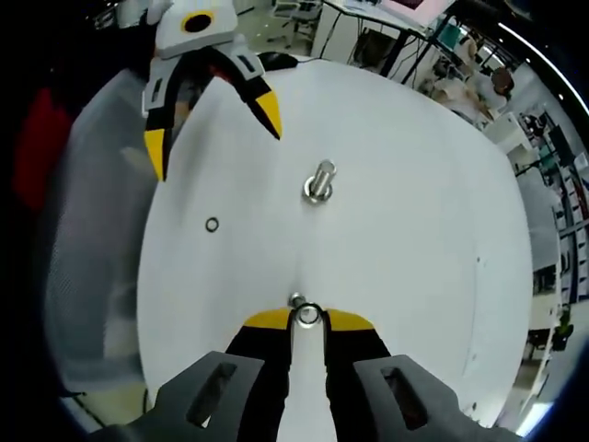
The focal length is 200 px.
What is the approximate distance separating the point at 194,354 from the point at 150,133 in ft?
0.82

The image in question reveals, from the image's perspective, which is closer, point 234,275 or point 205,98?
point 234,275

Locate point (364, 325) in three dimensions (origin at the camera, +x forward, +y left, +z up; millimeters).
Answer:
(83, -31, -49)

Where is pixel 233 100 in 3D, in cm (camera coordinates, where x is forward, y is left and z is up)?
(28.8, 12.4, 22.8)

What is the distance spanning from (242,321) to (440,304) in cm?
29.8

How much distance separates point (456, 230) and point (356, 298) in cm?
24.6

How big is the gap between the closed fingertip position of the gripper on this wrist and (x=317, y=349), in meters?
0.12

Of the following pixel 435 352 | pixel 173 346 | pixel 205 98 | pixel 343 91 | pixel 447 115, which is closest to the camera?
pixel 173 346

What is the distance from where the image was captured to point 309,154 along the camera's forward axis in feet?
0.90

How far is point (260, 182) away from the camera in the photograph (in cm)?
25.0

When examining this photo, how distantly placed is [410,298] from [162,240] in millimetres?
352

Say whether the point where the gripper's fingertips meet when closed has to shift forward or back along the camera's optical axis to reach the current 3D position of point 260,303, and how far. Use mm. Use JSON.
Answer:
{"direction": "forward", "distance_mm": 84}

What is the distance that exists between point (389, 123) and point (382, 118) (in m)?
0.02

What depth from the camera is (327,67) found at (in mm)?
360

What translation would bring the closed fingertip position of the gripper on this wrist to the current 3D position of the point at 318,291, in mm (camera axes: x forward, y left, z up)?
(97, -17, -16)

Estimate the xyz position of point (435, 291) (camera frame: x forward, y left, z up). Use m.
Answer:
(0.245, -0.214, -0.105)

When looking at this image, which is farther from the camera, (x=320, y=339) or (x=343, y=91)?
(x=343, y=91)

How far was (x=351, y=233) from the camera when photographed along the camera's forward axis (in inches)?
9.79

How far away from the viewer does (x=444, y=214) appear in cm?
28.8

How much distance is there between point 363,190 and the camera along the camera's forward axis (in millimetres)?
270

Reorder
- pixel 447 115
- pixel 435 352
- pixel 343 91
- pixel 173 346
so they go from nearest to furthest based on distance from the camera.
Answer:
pixel 173 346 → pixel 435 352 → pixel 343 91 → pixel 447 115

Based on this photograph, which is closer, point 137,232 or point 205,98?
point 137,232

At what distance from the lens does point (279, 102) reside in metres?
0.30

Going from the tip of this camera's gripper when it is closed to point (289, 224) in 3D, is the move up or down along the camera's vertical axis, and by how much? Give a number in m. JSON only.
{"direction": "up", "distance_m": 0.063}

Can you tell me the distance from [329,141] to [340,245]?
6.44 inches

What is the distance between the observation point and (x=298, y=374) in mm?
190

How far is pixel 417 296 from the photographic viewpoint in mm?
238
